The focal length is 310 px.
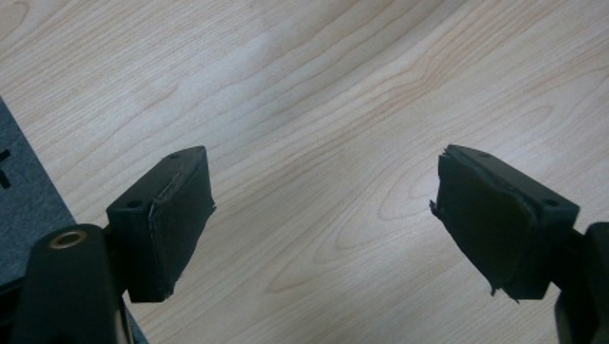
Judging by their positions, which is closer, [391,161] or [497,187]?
[497,187]

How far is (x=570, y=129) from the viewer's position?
0.613 ft

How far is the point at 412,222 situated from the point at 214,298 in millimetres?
120

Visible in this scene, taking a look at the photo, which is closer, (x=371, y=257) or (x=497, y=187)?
(x=497, y=187)

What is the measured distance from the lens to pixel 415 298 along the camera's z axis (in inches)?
6.89

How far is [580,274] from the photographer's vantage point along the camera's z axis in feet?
0.207

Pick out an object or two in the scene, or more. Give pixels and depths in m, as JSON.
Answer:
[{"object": "pale wooden table", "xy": [323, 86], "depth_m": 0.186}]

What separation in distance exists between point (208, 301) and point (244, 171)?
7.5 cm

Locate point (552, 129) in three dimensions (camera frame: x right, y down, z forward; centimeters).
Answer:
(14.9, -2.6, 18.7)

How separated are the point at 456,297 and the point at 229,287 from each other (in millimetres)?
128

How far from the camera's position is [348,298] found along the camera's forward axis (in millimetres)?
174

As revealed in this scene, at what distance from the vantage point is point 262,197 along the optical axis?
0.179 m

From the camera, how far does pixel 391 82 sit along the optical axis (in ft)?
0.612

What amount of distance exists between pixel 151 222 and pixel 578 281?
0.298 ft

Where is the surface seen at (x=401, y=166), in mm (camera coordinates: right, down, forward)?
(56, -3, 182)

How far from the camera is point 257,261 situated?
0.175 m

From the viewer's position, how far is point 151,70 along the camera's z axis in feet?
0.604

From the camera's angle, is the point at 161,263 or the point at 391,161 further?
the point at 391,161
